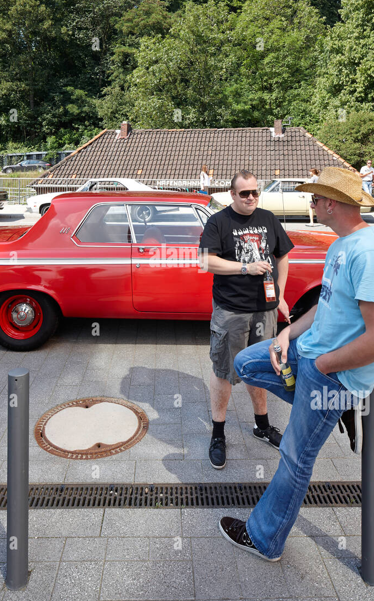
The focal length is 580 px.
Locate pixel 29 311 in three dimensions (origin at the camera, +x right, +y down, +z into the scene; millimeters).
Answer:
(-1653, 117, 6119)

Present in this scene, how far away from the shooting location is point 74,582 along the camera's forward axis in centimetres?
291

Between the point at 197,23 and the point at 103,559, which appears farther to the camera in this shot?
the point at 197,23

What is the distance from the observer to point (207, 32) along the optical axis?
31.9m

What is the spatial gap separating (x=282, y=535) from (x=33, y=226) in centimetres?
439

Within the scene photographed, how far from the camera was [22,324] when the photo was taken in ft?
20.1

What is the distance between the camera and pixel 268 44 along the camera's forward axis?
3719cm

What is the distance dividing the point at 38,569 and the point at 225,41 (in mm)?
34394

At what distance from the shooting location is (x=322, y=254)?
605 cm

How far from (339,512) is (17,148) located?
57.0 m

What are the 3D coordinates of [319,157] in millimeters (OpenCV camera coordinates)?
(5549, -5977, 24362)

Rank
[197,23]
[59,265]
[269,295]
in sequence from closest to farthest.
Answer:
[269,295] < [59,265] < [197,23]

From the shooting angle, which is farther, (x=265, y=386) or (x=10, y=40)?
(x=10, y=40)

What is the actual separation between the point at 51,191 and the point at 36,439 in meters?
18.9

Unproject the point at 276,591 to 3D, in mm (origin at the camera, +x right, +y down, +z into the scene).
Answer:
(430, 1403, 2862)

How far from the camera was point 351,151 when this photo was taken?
24.4 metres

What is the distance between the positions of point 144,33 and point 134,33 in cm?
144

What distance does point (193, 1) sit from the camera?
57.8 meters

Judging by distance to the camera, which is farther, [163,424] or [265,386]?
[163,424]

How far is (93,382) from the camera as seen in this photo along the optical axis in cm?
537

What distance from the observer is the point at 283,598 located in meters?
2.82

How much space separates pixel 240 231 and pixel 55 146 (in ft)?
176

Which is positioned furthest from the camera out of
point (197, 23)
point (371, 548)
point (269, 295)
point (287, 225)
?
point (197, 23)
